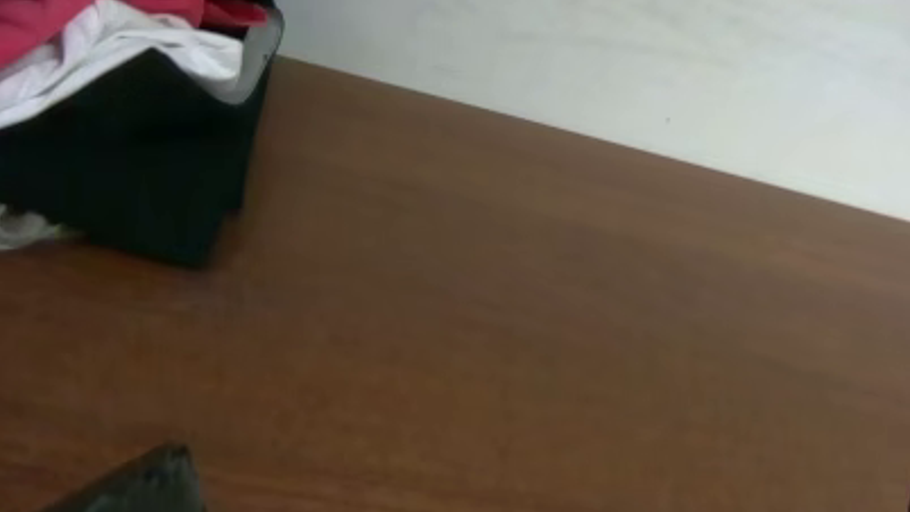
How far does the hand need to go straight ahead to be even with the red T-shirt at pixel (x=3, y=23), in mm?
253 mm
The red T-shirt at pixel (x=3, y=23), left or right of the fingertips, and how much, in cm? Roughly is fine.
Left 25 cm
